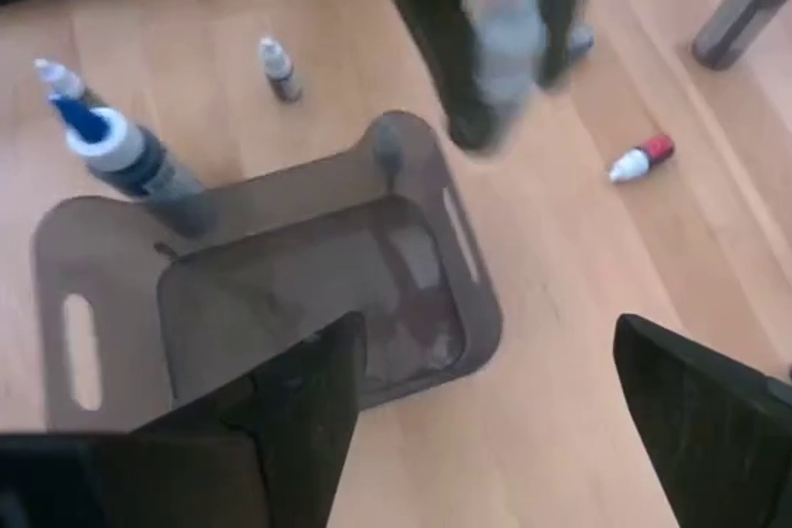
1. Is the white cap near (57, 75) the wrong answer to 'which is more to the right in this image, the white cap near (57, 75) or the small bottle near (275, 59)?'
yes
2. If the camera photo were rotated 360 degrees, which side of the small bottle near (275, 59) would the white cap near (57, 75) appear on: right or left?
left
